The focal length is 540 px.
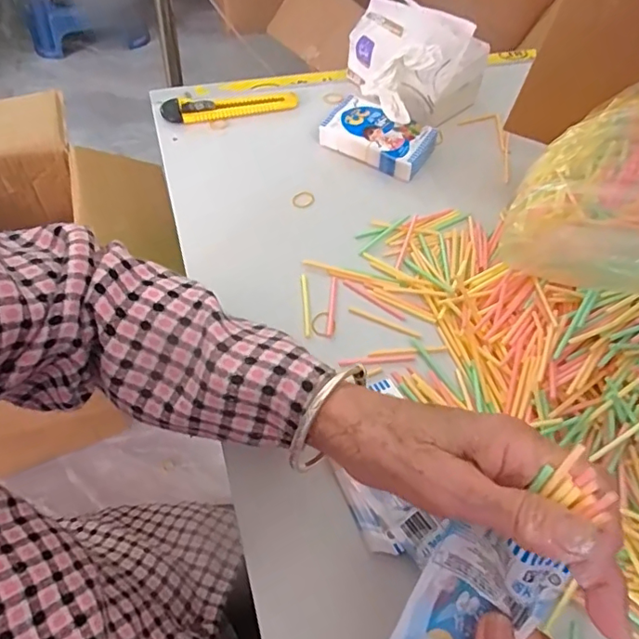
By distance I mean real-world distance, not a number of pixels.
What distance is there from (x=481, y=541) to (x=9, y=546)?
22.3 cm

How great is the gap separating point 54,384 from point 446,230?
1.165 feet

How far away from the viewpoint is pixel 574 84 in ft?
1.59

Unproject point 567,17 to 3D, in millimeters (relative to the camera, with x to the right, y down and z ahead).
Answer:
(210, -256, 455)

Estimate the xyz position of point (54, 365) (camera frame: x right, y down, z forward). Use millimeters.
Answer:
(-153, 27, 310)

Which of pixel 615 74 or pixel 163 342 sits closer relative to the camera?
pixel 163 342

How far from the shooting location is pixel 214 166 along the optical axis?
1.856 ft

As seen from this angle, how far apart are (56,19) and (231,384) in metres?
1.77

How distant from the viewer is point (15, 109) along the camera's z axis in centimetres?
76.6

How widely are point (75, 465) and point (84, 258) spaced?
83.0cm

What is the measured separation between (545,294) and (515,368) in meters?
0.07

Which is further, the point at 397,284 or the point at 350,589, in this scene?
the point at 397,284

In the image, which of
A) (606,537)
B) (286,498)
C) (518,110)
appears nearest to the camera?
(606,537)

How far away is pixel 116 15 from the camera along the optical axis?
166.3cm

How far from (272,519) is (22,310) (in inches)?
7.63

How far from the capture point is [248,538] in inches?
13.39

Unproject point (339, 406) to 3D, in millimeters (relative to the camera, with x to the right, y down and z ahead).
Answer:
(10, 42, 258)

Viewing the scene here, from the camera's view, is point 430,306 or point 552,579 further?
point 430,306

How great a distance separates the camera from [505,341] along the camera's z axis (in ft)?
1.36

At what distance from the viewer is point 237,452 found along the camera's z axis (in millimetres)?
352

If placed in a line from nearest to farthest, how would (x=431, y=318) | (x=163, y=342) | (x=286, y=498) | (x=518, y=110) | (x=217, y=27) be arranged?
(x=163, y=342) < (x=286, y=498) < (x=431, y=318) < (x=518, y=110) < (x=217, y=27)

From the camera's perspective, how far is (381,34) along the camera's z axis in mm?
572

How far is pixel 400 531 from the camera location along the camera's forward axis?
340 millimetres
